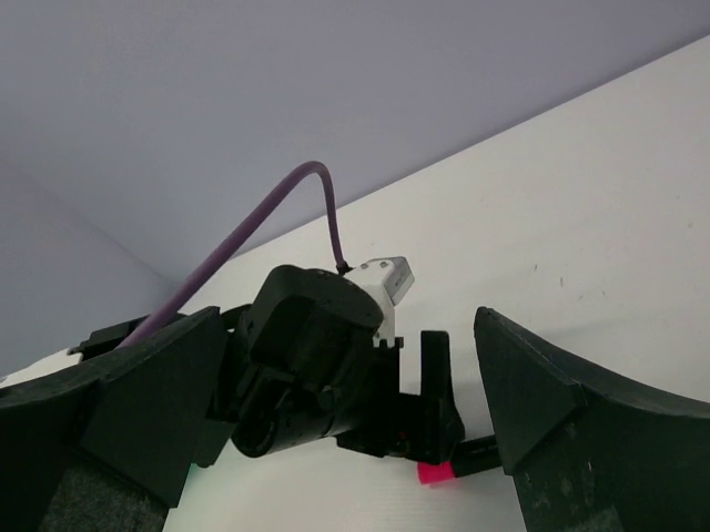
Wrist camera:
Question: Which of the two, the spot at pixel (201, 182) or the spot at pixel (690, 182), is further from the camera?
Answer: the spot at pixel (201, 182)

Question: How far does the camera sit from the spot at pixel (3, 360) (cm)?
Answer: 74.8cm

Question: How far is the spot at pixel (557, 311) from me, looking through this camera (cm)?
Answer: 41.9cm

